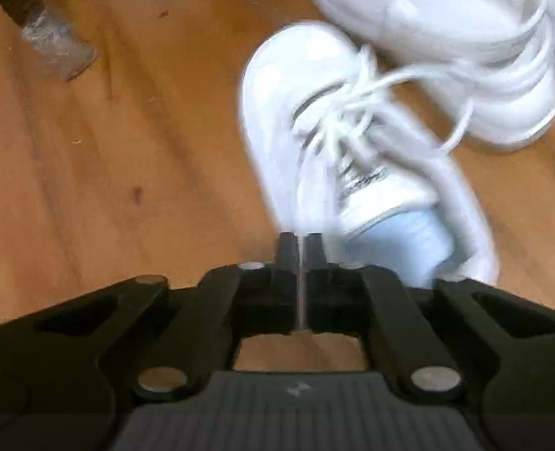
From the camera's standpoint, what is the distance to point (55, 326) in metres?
0.081

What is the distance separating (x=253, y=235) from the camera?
12.37 inches

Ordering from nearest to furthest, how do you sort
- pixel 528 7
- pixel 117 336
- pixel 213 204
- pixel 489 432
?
pixel 489 432
pixel 117 336
pixel 528 7
pixel 213 204

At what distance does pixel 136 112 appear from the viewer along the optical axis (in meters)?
0.388

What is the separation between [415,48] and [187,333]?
23.4 cm

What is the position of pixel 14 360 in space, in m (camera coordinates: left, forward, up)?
(0.042, 0.064, -0.023)

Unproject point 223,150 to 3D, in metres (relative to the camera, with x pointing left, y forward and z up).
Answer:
(0.040, 0.344, 0.056)

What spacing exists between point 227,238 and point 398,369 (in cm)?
25.8

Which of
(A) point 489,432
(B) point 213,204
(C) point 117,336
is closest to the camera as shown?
(A) point 489,432

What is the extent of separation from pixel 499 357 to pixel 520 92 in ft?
0.743

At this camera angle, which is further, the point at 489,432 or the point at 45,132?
the point at 45,132

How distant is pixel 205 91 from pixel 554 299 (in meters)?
0.303

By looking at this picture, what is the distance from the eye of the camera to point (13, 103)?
46.0 centimetres

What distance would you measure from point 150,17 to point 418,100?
11.46 inches

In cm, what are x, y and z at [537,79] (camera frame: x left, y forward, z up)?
(-15.5, 23.5, 8.2)

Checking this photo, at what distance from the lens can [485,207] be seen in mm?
270

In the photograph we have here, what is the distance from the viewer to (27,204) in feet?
1.303

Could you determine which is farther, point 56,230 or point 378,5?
point 56,230

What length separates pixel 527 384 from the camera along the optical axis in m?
0.059

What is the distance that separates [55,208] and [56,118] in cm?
10.4

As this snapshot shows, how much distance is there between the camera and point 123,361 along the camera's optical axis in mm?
75

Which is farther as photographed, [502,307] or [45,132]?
[45,132]

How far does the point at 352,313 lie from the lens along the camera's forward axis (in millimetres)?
102
